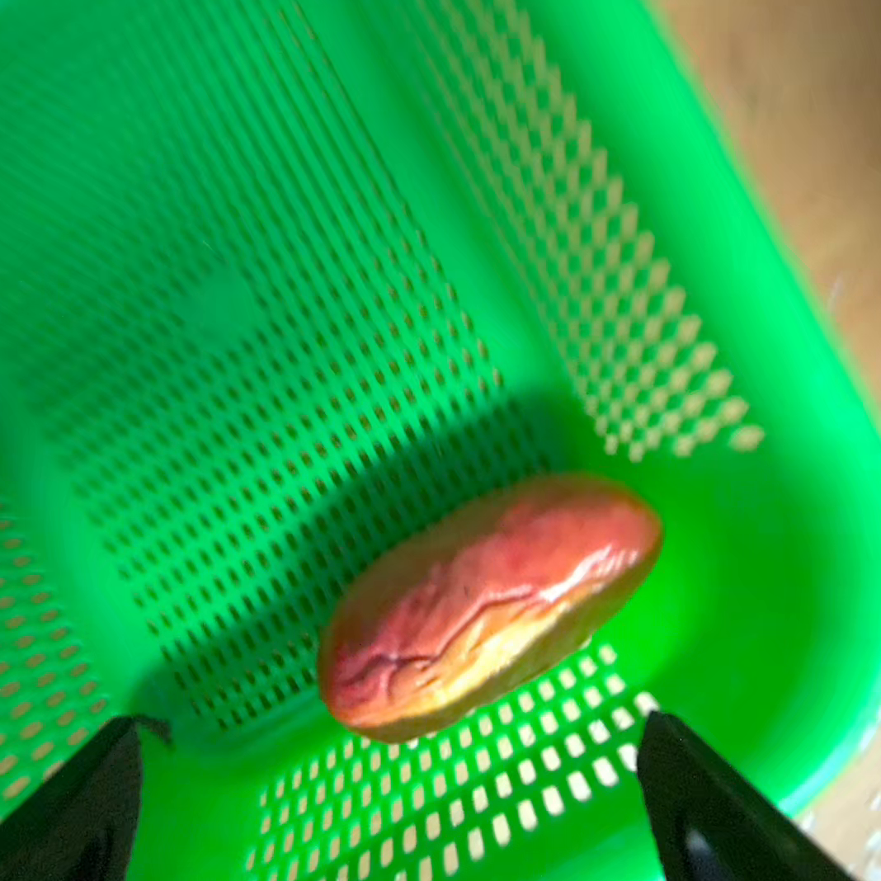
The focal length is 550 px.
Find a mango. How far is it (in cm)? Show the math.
Position in the image: (487, 604)
Edges: (321, 699), (645, 504)
Apparent size = sqrt((645 - 321)^2 + (699 - 504)^2) = 378 px
Physical size ≈ 11.7 cm
Depth = focal length * physical size / apparent size = 550 * 11.7 / 378 = 17.0 cm
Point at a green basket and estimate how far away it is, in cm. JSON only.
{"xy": [812, 527], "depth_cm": 12.4}
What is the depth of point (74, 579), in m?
0.217
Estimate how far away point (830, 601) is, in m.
0.124
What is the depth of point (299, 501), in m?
0.215
